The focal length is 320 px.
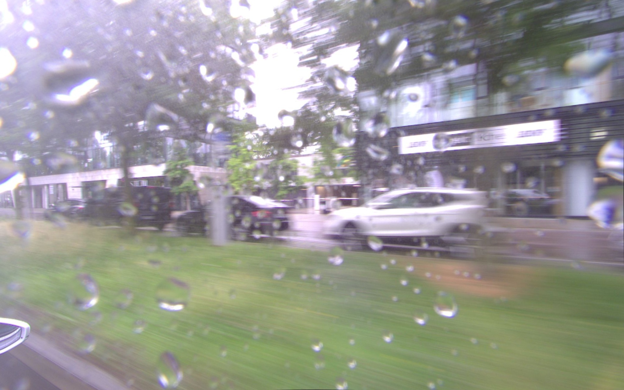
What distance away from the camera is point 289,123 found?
634cm

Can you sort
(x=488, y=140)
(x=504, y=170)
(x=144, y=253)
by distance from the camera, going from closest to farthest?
(x=488, y=140) → (x=144, y=253) → (x=504, y=170)

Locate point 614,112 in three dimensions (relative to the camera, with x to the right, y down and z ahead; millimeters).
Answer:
(12901, -3648, 13651)

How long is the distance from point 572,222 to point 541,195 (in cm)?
427

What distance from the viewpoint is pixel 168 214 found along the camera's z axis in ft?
46.9

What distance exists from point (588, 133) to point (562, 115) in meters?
1.34

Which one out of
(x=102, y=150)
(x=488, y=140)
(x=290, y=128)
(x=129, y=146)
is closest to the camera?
(x=488, y=140)

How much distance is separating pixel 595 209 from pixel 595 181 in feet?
3.86

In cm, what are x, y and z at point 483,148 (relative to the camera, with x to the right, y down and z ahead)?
(252, -74, 471)

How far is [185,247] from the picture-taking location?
8.43m

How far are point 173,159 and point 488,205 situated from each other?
29.9 meters

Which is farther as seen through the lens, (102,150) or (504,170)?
(102,150)

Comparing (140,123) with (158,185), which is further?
(158,185)

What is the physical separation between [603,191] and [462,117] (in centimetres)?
1677

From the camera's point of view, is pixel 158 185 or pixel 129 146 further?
pixel 158 185

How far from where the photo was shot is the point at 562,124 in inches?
652

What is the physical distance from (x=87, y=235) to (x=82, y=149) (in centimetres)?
377

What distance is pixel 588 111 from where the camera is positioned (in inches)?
563

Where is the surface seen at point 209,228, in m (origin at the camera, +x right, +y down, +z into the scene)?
(-3.03, 0.80, 9.44)

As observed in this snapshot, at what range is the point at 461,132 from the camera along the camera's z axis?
643 inches

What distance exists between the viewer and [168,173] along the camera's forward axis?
3115 centimetres

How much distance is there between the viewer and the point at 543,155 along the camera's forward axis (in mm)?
15134

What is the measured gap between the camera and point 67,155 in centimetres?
1153
